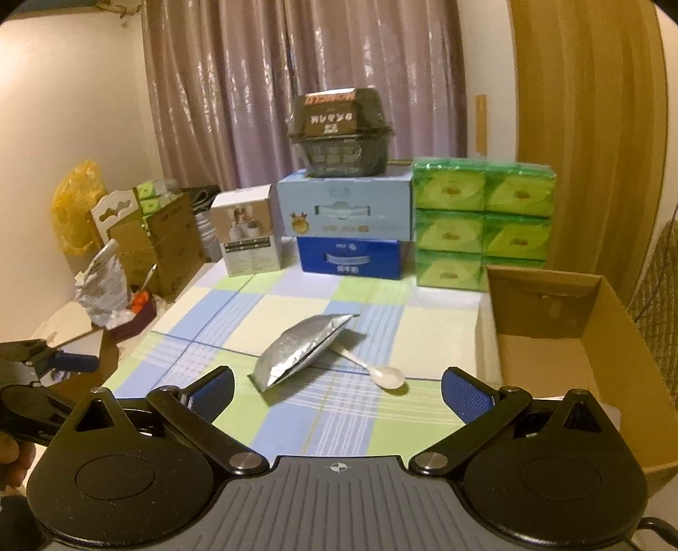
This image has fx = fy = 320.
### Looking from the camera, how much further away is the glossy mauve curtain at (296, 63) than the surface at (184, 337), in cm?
around 66 centimetres

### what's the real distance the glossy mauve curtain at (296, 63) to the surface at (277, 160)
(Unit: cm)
around 53 centimetres

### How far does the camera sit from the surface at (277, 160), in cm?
around 156 centimetres

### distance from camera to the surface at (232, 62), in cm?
around 127 centimetres

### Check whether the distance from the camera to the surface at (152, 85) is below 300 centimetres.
yes

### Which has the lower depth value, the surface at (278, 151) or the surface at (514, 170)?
the surface at (514, 170)

